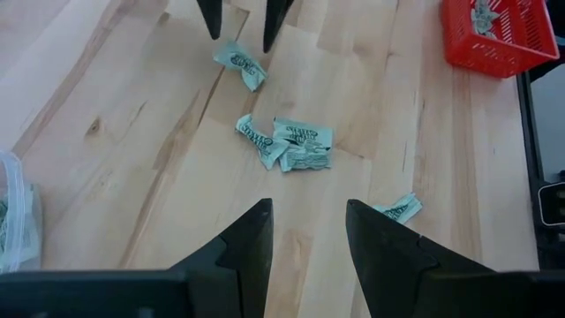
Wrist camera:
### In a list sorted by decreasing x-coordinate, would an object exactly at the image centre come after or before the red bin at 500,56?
after

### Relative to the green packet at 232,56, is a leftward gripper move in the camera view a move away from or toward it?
toward

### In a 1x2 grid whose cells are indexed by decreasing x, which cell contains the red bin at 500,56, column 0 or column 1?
column 0

